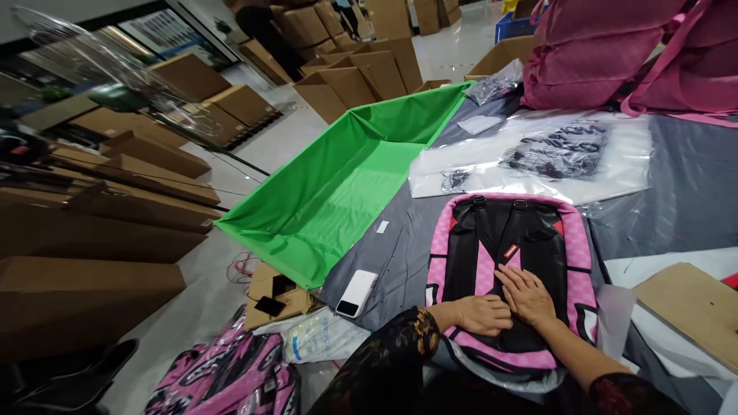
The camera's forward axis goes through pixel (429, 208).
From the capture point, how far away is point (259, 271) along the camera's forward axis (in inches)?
44.28

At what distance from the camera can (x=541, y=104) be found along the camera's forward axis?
0.79 m

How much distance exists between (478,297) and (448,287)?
0.07 metres

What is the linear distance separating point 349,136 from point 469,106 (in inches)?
57.40

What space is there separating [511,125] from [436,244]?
78.2cm

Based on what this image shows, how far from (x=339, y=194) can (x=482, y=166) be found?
149.1 centimetres

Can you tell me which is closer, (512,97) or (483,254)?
(483,254)

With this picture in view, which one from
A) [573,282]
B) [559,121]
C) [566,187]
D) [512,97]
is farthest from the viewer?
[512,97]

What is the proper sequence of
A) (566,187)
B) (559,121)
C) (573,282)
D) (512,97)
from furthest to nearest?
1. (512,97)
2. (559,121)
3. (566,187)
4. (573,282)

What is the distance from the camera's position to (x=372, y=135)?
2032 mm

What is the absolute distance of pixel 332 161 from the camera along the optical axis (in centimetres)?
186.7

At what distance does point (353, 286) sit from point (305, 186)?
1629 mm

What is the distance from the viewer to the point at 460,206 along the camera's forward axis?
521 mm

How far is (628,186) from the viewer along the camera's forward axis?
1.770 feet

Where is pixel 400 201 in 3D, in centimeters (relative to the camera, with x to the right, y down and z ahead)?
(-10.9, -3.5, 68.5)

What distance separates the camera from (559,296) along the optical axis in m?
0.39

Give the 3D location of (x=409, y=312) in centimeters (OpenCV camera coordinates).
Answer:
(-3.4, 23.6, 30.8)

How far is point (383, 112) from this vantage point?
165.0 centimetres

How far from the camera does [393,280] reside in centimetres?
53.3

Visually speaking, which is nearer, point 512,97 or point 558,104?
point 558,104

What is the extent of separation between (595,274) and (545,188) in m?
0.34

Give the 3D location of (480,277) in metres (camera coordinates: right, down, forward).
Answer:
(0.126, 0.225, 0.444)

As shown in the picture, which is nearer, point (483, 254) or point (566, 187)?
point (483, 254)
